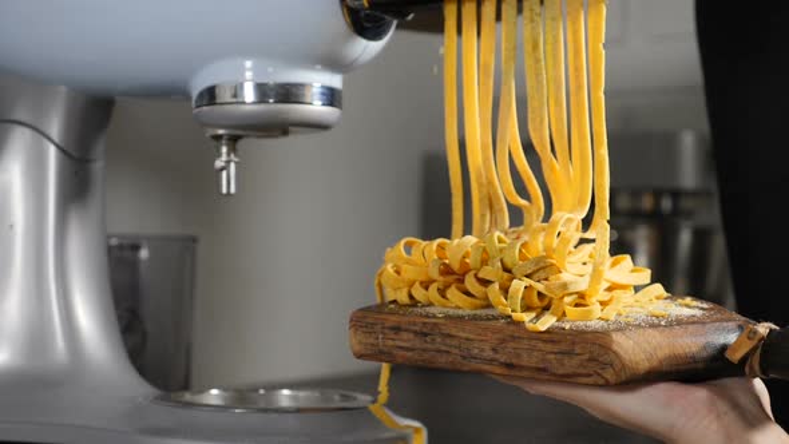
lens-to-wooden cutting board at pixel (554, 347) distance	967 mm.
